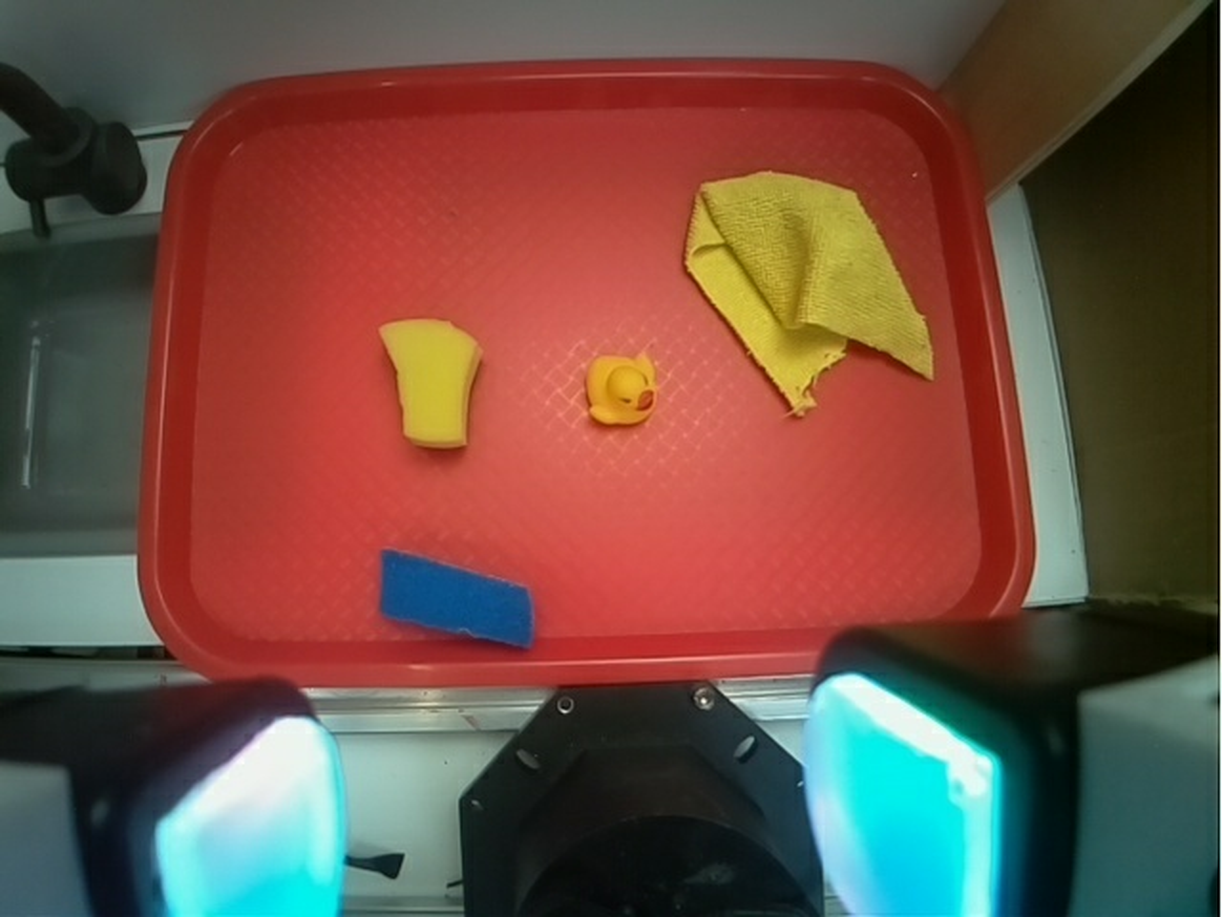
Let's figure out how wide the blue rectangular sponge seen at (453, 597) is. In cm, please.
Something like 2.6 centimeters.
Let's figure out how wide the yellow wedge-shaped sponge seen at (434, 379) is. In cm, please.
Something like 3.5 centimeters.
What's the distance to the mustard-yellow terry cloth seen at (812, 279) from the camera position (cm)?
27.1 centimeters.
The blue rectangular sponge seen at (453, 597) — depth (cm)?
Maybe 26.7 centimeters.
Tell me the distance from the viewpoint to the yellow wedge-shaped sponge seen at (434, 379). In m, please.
It's roughly 0.272 meters from the lens.
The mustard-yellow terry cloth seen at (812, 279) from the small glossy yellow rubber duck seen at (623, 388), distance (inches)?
It's about 3.7 inches.
